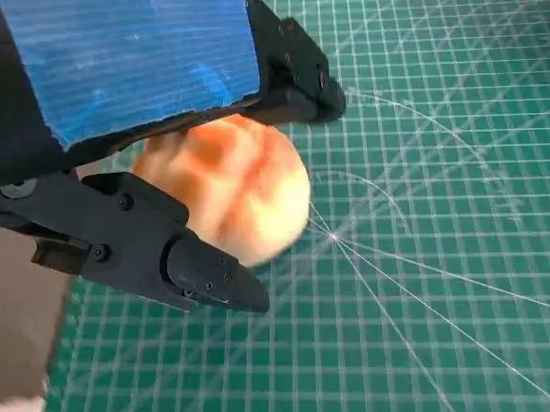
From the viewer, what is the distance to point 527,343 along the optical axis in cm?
15.2

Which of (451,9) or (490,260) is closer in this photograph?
(490,260)

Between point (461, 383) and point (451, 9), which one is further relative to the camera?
point (451, 9)

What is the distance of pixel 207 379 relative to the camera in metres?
0.154

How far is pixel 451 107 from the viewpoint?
20.3 centimetres

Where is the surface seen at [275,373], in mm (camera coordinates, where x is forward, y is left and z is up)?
(153, 0, -69)

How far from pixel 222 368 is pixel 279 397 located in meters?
0.026

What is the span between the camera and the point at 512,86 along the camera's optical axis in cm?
20.7

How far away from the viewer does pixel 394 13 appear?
0.235m

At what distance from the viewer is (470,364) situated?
0.151 metres

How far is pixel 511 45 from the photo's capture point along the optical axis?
219mm

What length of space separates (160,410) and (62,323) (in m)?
0.061

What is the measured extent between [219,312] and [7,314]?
101 mm

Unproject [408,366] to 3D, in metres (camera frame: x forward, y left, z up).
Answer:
(0.152, -0.054, -0.065)

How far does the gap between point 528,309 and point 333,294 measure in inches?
3.21

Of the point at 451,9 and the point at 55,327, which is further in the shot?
the point at 451,9

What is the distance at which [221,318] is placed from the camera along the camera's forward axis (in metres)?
0.164

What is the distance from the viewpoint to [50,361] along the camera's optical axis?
0.160 m

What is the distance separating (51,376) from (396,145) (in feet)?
0.638

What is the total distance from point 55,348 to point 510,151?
0.237m

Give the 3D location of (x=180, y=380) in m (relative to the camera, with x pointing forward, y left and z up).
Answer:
(0.154, 0.039, -0.073)
